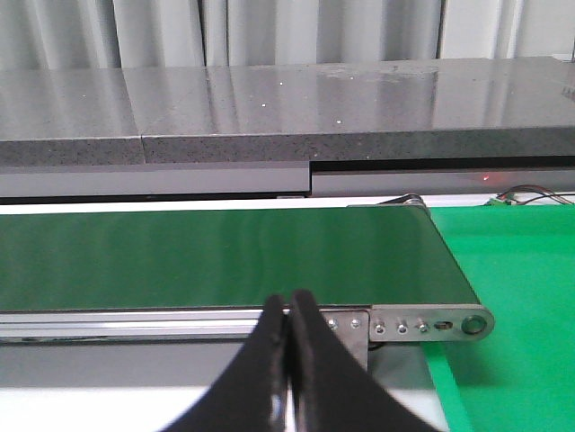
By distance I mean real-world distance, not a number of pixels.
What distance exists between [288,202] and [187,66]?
57.9cm

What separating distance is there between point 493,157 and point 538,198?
2.88 inches

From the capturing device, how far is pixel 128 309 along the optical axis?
0.30 m

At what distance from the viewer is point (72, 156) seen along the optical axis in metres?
0.58

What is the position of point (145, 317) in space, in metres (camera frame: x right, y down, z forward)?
(-0.101, 0.076, 0.305)

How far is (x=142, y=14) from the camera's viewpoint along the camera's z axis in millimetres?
972

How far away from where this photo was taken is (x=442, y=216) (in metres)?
0.49

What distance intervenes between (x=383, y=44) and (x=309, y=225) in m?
0.74

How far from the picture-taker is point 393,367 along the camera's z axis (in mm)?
334

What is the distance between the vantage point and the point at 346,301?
0.30m

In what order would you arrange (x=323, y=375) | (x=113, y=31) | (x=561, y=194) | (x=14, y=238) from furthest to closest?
1. (x=113, y=31)
2. (x=561, y=194)
3. (x=14, y=238)
4. (x=323, y=375)

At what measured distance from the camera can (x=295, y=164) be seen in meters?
0.59

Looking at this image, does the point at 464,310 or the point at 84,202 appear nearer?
the point at 464,310

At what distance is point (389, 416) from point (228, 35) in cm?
101.2

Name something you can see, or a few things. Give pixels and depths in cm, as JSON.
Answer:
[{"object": "green mat", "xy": [512, 270], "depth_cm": 43.0}]

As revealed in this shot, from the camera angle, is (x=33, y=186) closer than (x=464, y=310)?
No

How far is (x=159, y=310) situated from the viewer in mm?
304

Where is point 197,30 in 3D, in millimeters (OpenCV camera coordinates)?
(-209, -393, 987)
